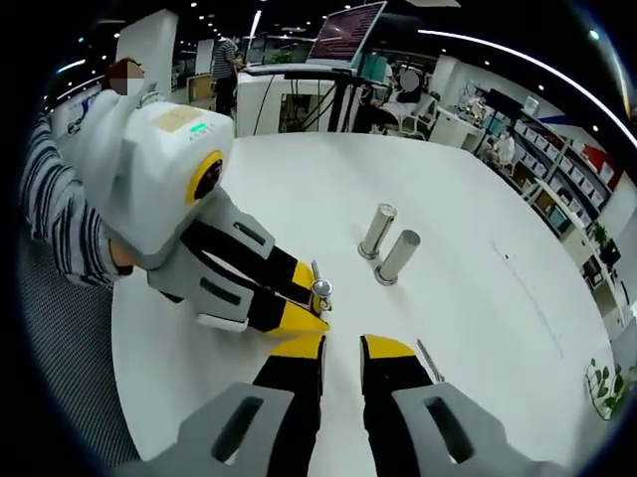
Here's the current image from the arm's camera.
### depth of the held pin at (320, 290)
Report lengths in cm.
roughly 13.0 cm

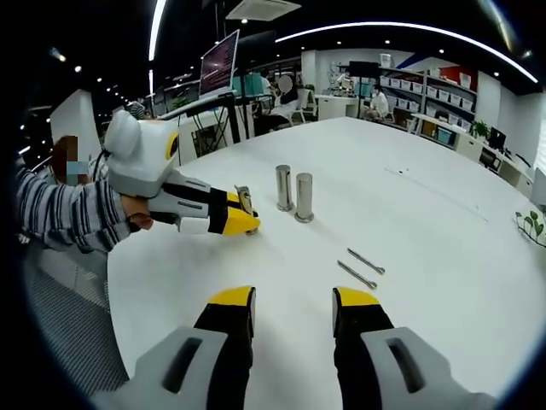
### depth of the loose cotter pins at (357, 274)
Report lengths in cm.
roughly 17.1 cm

